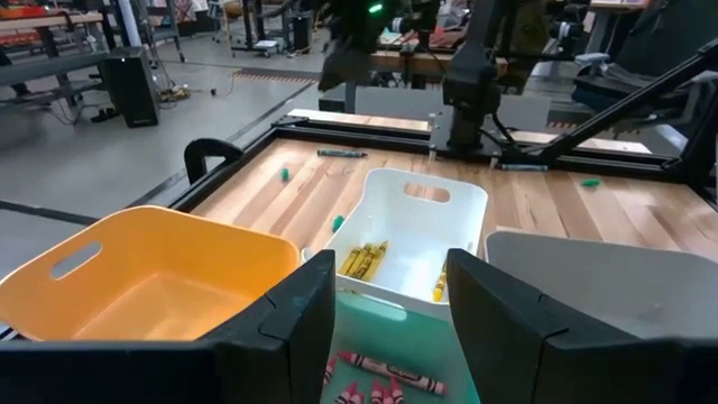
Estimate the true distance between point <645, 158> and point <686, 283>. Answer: Straight line: 41.3 centimeters.
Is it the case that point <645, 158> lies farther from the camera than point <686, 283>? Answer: yes
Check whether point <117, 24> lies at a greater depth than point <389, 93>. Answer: yes
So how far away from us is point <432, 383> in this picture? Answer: About 29.5 centimeters.
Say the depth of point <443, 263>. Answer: 41.9 centimeters from the camera.
